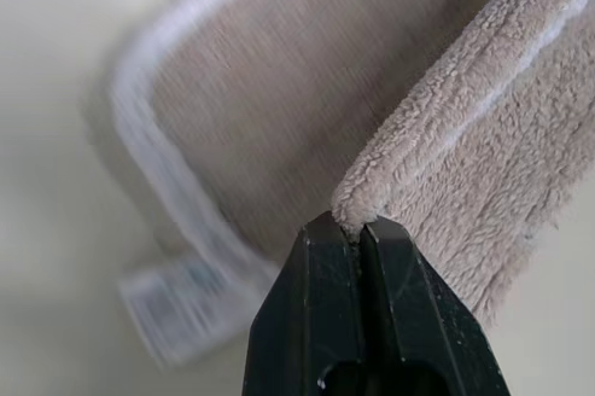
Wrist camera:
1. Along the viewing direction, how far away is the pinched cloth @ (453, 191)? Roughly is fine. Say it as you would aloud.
eleven centimetres
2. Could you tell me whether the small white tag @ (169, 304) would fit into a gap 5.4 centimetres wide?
yes
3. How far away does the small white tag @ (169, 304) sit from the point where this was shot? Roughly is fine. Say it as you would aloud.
thirteen centimetres
